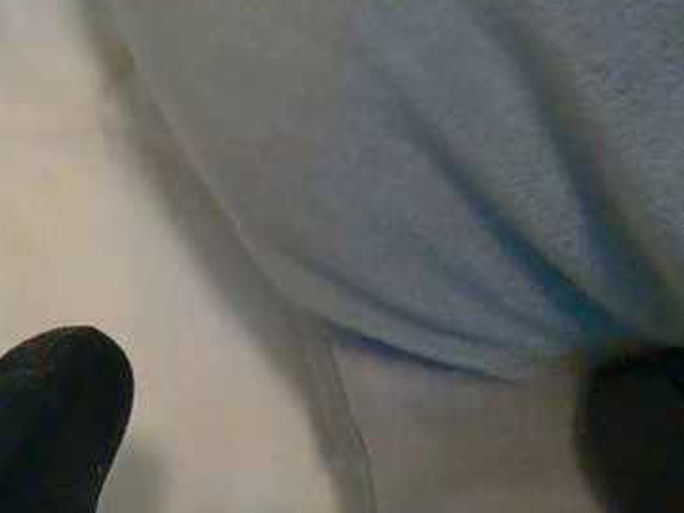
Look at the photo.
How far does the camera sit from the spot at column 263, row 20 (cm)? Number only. 10.2
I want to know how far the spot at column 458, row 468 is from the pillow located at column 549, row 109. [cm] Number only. 5.4
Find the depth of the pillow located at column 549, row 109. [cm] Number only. 8.1
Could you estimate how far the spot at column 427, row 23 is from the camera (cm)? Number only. 8.7
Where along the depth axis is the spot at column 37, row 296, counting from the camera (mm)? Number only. 175
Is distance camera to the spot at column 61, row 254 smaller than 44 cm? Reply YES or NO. YES
